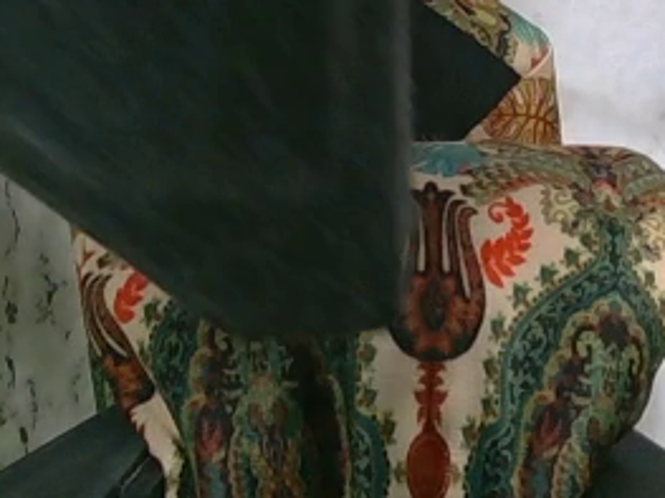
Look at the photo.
Which one's further back, the surface at column 443, row 372 or the surface at column 39, row 334? Return JSON.
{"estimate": "surface at column 39, row 334"}

In this picture, how far from the camera is the surface at column 405, row 456? Report lengths in cm. Return JSON.
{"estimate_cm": 8.7}

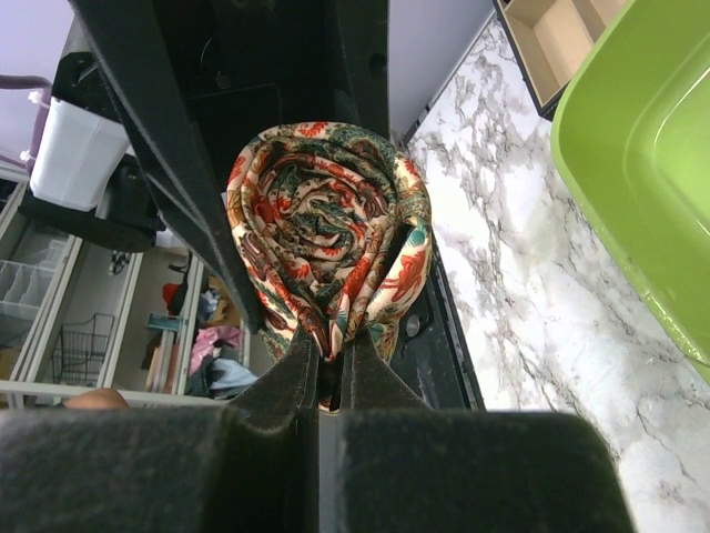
Which one's further back, the surface at column 559, row 76 or the surface at column 217, row 361? Return JSON.
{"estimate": "surface at column 217, row 361"}

In this picture, how far from the camera is the surface at column 48, row 484? Report lengths in cm. Return JSON.
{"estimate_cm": 3.1}

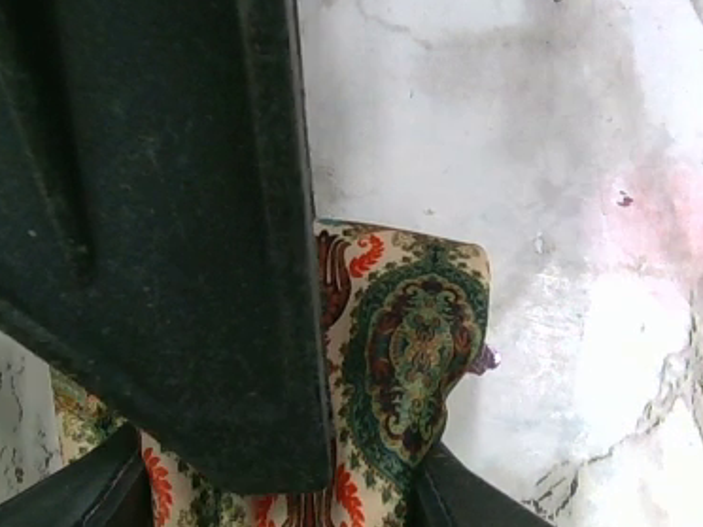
Which one's further back, the surface at column 405, row 522 or the surface at column 694, row 420? Return JSON.
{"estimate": "surface at column 694, row 420"}

In this picture, how far from the camera is the surface at column 12, row 397? Report lengths in cm. Return JSON.
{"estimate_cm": 15.6}

